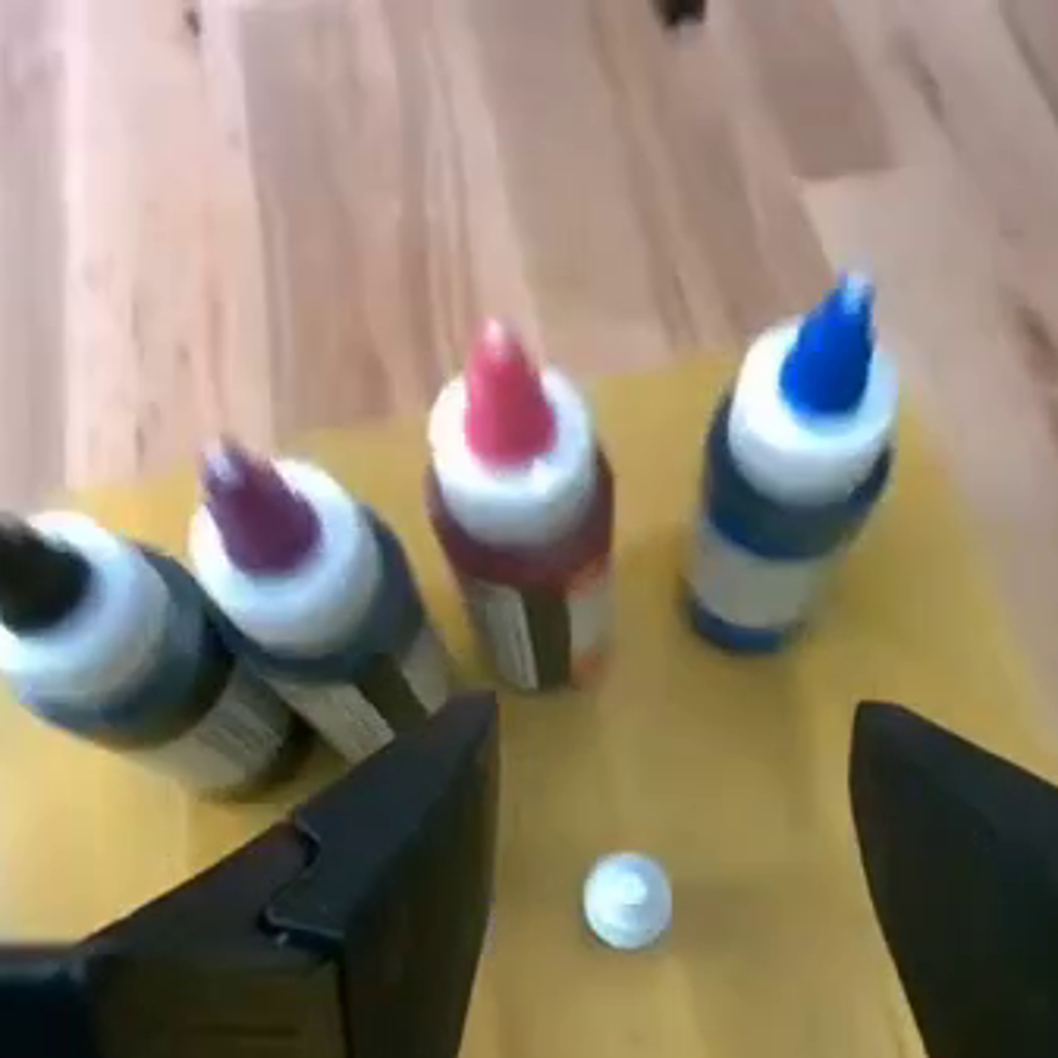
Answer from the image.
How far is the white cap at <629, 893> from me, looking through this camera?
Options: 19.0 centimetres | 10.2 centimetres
19.0 centimetres
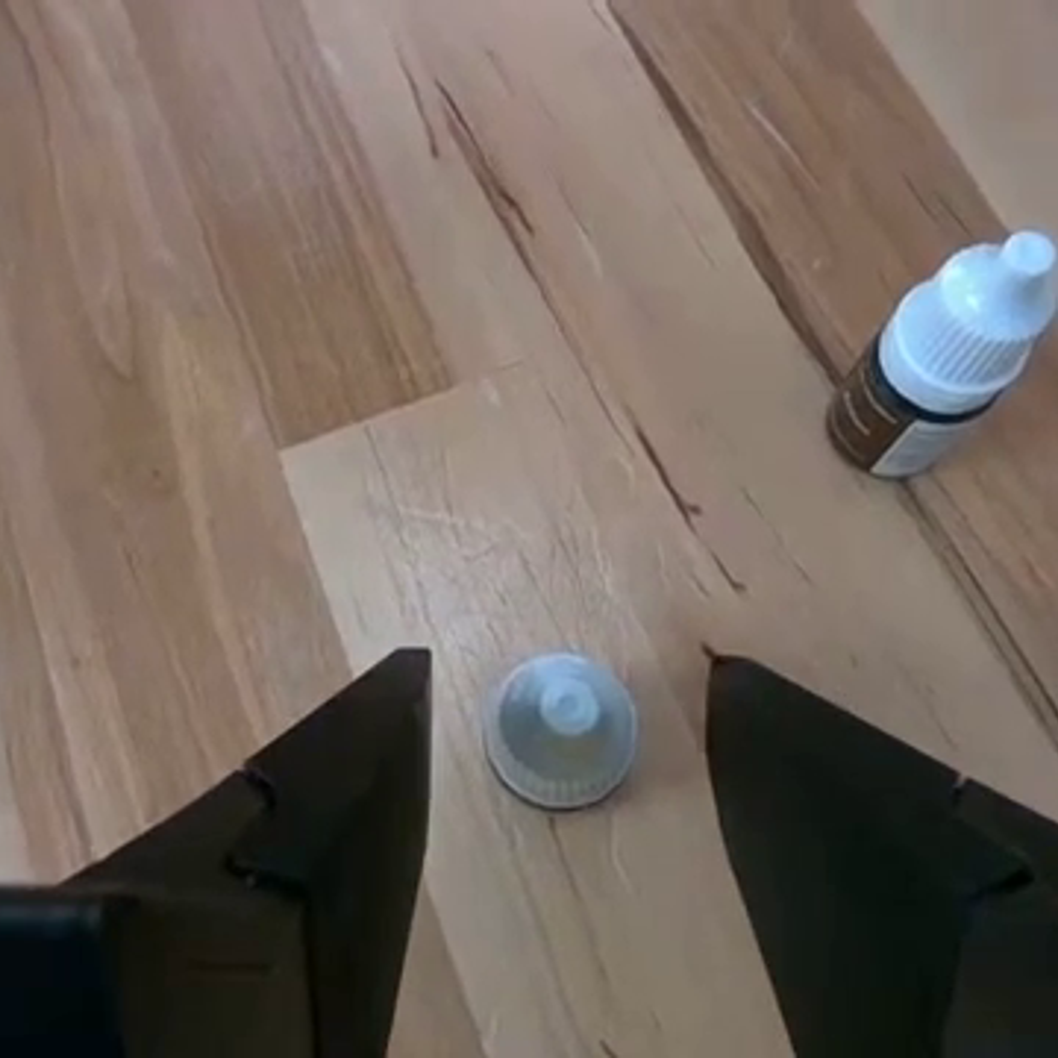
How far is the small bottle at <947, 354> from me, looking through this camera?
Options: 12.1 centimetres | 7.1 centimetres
12.1 centimetres
